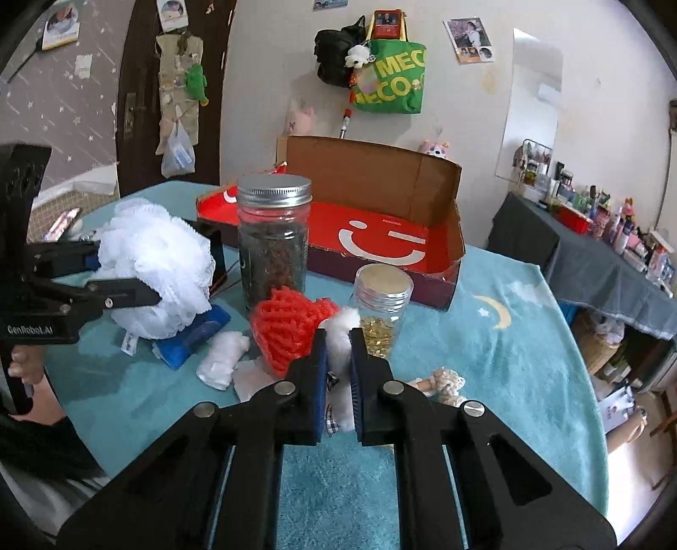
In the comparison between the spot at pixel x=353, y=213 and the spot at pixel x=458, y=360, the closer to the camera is the spot at pixel x=458, y=360.
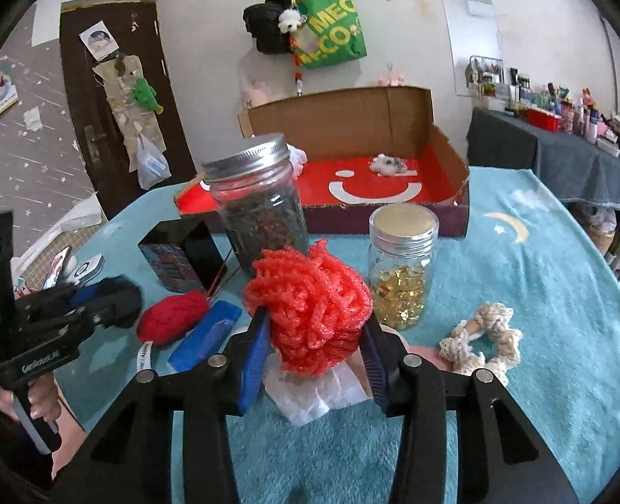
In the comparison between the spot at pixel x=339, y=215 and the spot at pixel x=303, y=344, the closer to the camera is the spot at pixel x=303, y=344.
